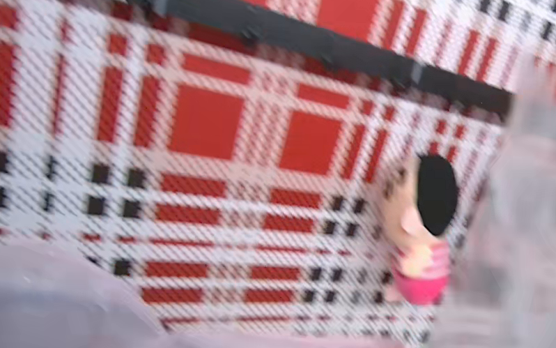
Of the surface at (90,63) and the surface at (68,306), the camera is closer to the surface at (68,306).
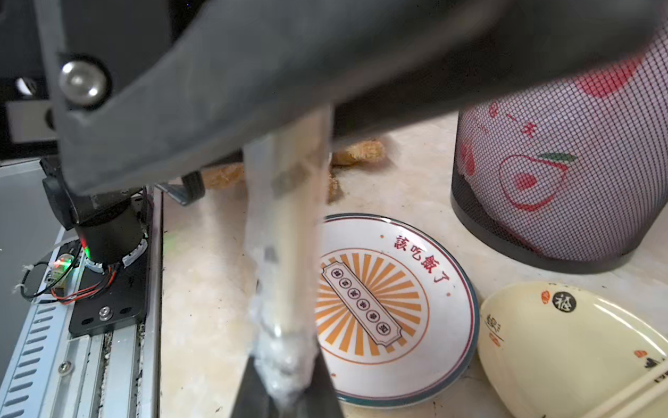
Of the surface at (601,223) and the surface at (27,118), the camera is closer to the surface at (27,118).
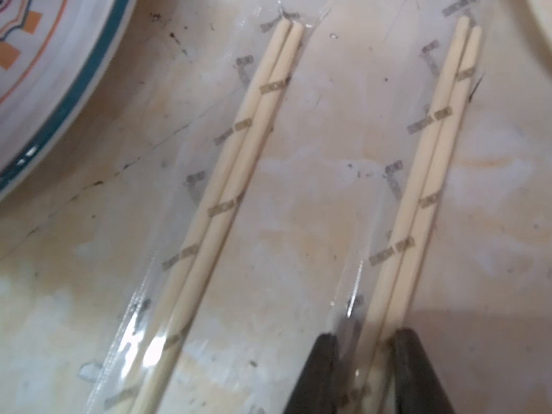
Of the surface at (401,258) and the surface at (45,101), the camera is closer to the surface at (401,258).
